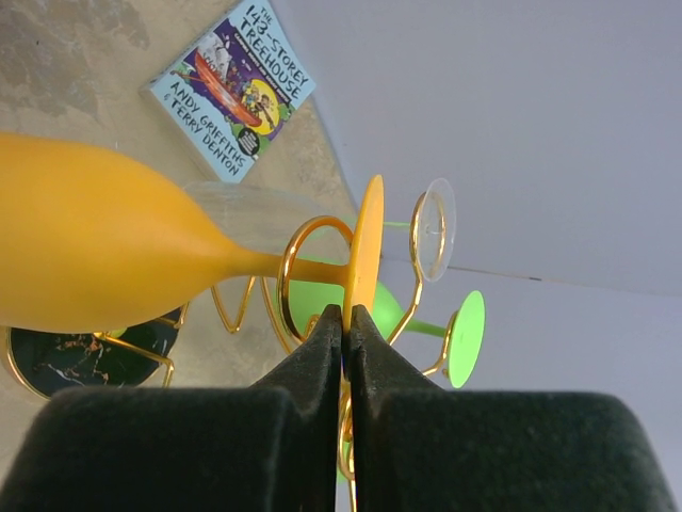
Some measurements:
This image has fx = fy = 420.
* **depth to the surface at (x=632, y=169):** 50 cm
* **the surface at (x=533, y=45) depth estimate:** 44 cm
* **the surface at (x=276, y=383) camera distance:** 8 cm
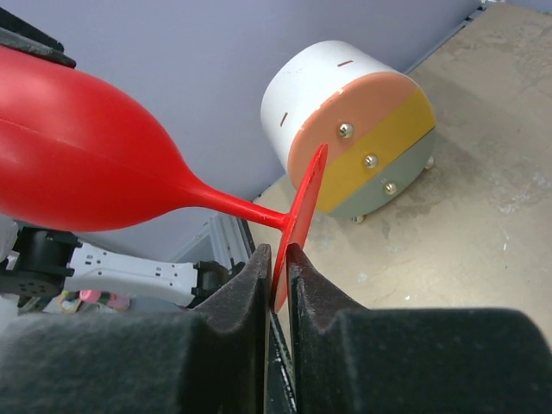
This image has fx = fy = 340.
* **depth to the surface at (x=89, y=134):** 13 cm
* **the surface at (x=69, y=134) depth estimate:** 13 cm
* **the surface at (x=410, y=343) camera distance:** 3 cm
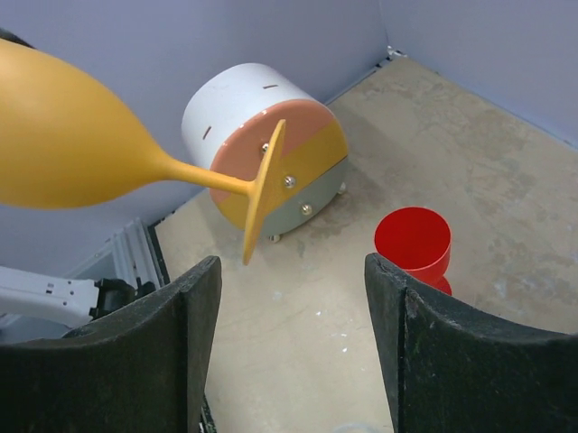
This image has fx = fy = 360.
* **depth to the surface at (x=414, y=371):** 9 cm
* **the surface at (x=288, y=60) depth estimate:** 76 cm
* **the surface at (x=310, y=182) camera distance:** 58 cm
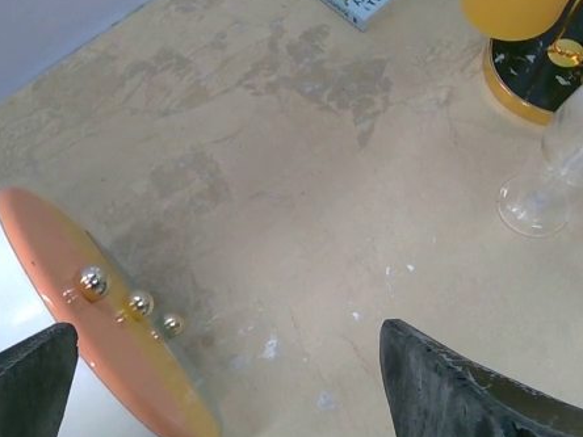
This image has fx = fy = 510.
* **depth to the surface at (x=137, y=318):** 36 cm
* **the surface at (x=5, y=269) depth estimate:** 26 cm
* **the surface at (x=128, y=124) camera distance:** 59 cm
